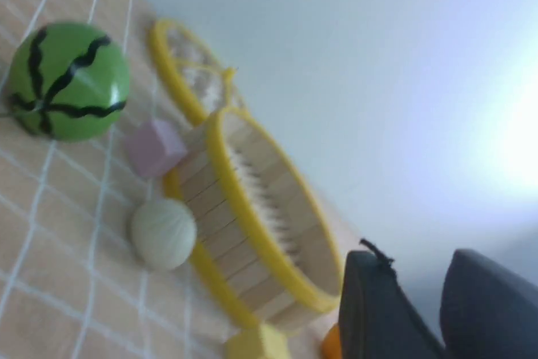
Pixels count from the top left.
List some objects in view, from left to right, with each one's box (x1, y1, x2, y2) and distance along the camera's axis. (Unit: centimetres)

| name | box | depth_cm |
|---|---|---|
| pink cube | [125, 119, 187, 178] | 42.2 |
| white ball | [130, 199, 196, 270] | 36.3 |
| yellow round frame | [149, 19, 244, 126] | 59.6 |
| yellow round frame | [163, 106, 343, 328] | 41.8 |
| wooden basket | [164, 107, 343, 332] | 40.9 |

